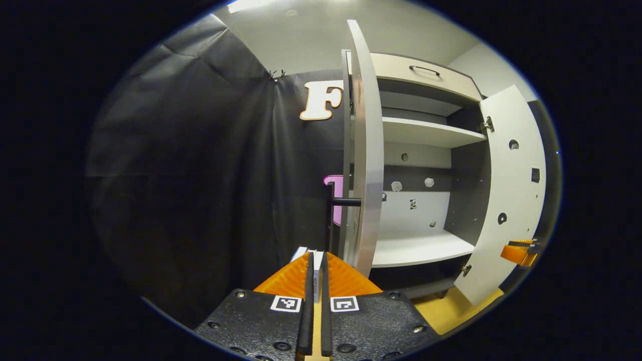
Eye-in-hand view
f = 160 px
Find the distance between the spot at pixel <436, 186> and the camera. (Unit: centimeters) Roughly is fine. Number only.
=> 53
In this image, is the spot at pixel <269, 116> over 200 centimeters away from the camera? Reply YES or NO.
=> NO
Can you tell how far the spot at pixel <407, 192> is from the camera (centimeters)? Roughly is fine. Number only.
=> 55
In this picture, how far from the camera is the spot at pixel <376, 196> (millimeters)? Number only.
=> 119
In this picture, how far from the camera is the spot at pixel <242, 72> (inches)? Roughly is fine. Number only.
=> 20
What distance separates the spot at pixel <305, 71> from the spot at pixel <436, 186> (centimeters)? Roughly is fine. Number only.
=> 102
